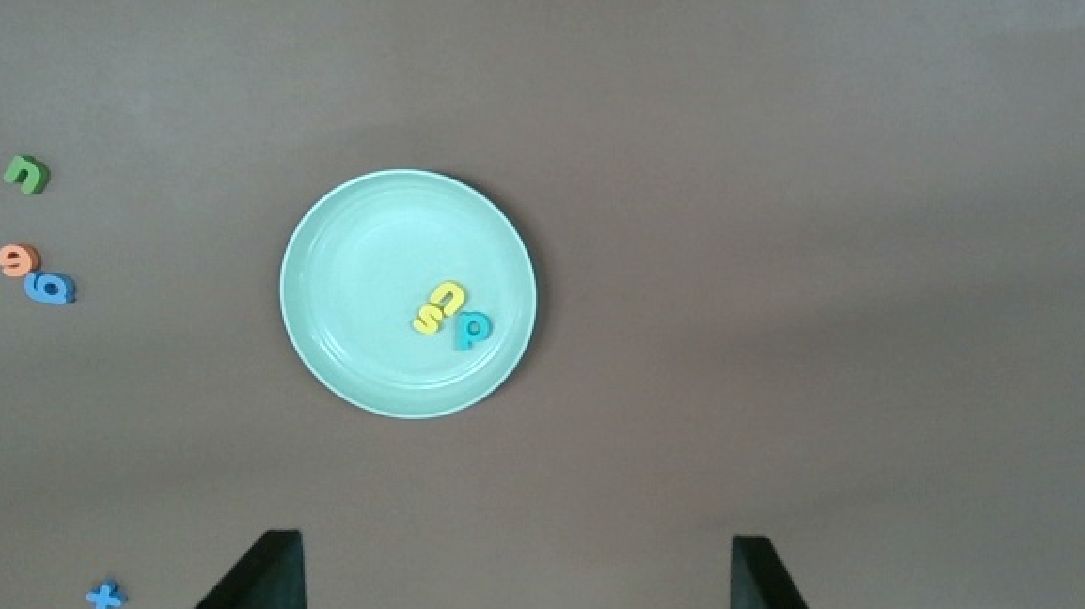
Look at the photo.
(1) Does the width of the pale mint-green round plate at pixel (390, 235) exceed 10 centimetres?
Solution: Yes.
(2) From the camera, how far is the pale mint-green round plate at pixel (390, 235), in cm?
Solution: About 57.4 centimetres.
